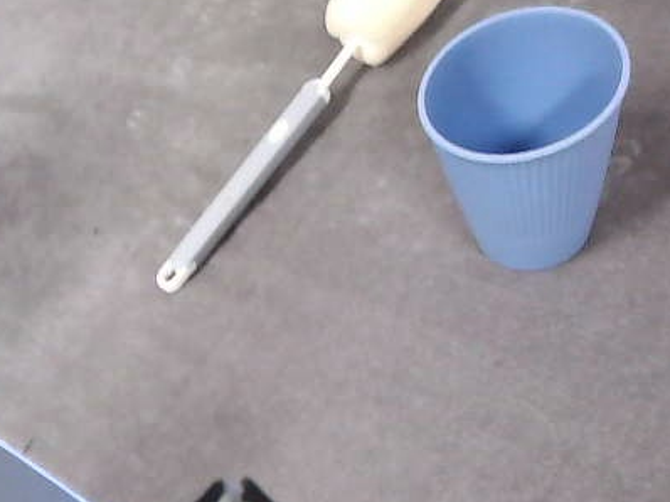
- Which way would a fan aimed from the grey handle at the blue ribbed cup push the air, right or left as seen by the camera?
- right
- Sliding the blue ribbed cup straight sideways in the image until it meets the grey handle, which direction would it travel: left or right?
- left
